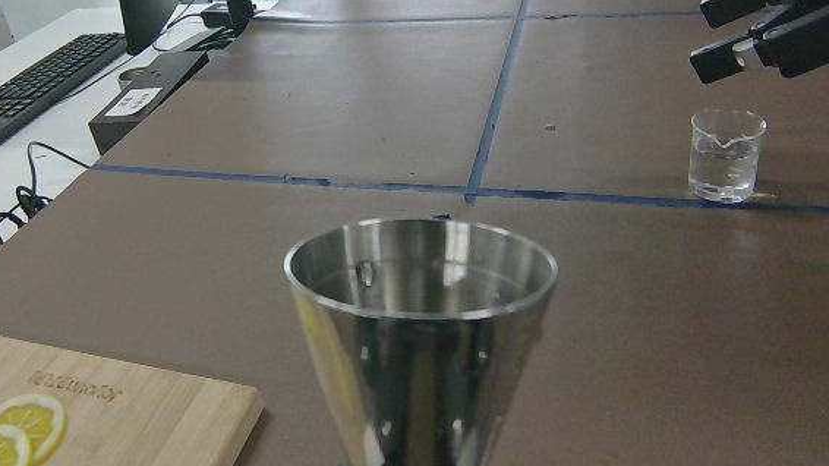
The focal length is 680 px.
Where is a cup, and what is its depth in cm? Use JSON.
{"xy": [727, 134], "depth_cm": 51.3}
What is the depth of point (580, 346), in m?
0.42
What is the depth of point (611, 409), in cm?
37.9
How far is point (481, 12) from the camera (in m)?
0.94
